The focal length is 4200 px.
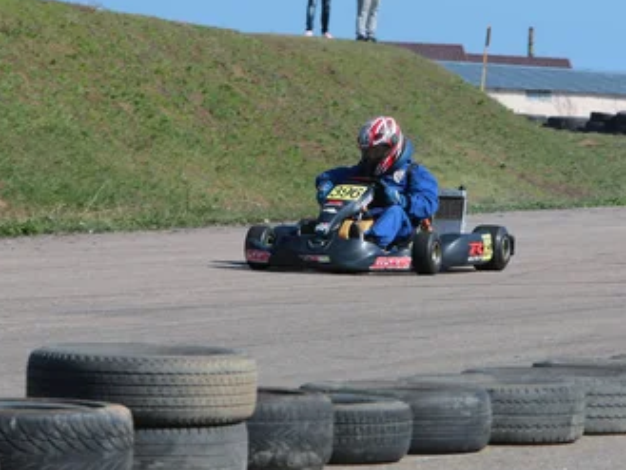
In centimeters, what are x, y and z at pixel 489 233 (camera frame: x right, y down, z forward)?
(142, -2, 3364)

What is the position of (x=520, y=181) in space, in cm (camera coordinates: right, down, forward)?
(300, -77, 6083)

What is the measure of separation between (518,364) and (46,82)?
34.1 metres

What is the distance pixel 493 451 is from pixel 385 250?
16.9 meters

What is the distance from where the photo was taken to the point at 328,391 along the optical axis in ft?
50.2

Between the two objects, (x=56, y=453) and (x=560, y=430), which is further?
(x=560, y=430)

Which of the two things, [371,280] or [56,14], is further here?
[56,14]

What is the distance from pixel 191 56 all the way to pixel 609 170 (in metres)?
7.82

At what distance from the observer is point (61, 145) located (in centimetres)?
4969

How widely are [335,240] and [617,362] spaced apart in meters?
14.1

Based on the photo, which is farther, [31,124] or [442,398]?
[31,124]

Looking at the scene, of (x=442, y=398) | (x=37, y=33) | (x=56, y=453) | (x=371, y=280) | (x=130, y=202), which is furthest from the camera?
(x=37, y=33)

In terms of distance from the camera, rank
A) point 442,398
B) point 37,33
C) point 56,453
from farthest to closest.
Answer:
point 37,33 > point 442,398 > point 56,453

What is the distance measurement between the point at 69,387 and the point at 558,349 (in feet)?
28.3

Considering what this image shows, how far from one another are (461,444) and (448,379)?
4.12 ft

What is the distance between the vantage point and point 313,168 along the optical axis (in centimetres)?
5632

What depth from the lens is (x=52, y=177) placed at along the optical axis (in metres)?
47.1

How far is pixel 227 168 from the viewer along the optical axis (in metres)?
53.7

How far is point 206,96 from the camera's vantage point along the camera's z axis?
193ft

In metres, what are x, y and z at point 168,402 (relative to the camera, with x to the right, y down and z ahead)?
(-0.45, 0.52, 13.05)

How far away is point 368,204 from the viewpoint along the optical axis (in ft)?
106

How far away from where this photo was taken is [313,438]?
45.2 ft

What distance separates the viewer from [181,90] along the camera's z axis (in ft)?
191
